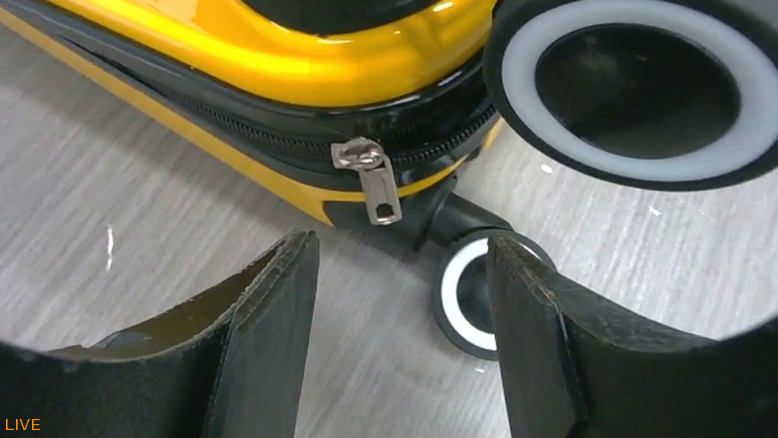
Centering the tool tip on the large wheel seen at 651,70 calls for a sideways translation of 1.6 inches to the right.
